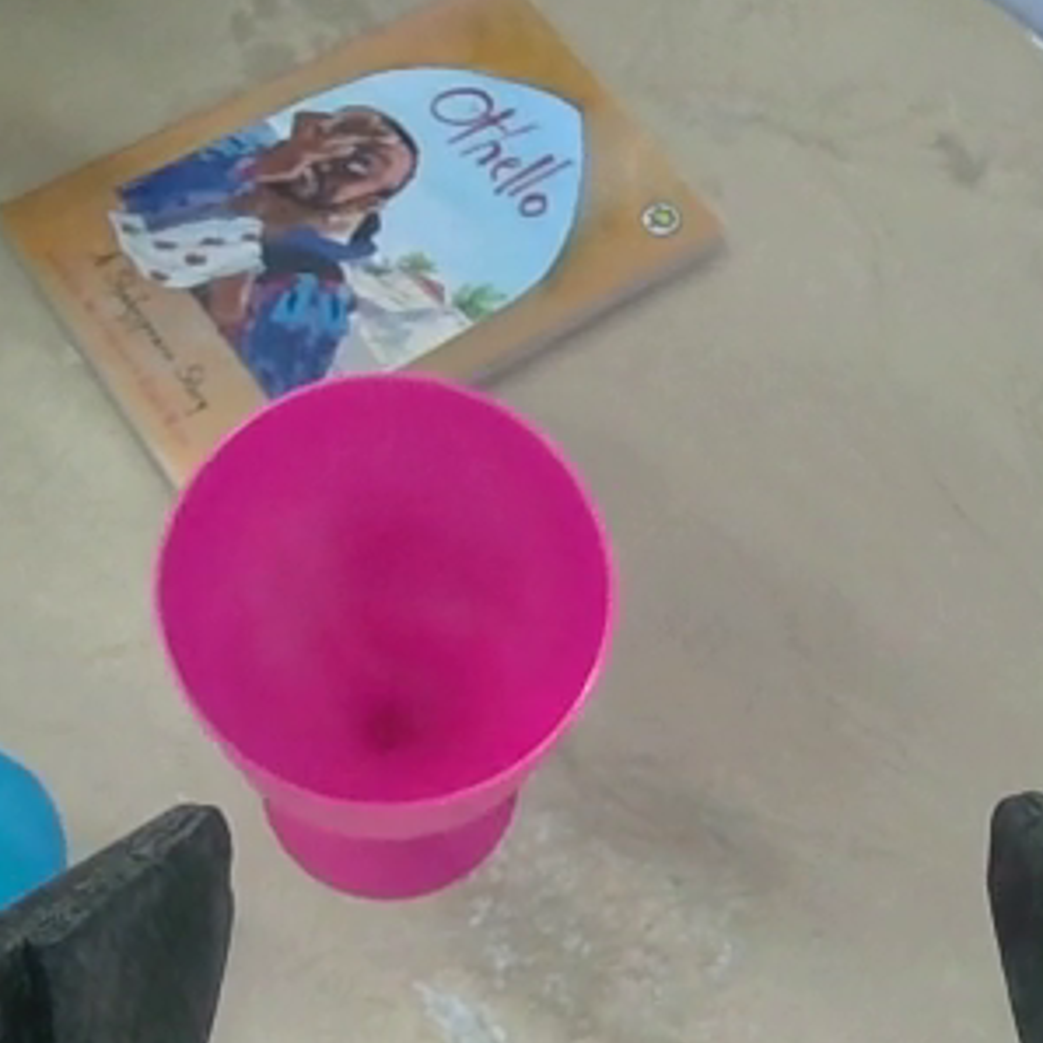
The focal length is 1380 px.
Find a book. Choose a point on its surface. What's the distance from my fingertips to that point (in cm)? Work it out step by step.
Where the fingertips would meet: pixel (597, 822), depth ≈ 15.0 cm
Book: pixel (432, 201), depth ≈ 45.2 cm
Forward = object depth - fingertip depth = 45.2 - 15.0 = 30.2 cm
Right of the fingertips ≈ -5.7 cm
Down from the fingertips ≈ -17.2 cm
Straight-line distance = sqrt(forward^2 + right^2 + down^2) = sqrt(30.2^2 + (-5.7)^2 + (-17.2)^2) = 35.2 cm
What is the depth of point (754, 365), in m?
0.461
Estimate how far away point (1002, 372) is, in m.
0.474
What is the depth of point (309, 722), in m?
0.337
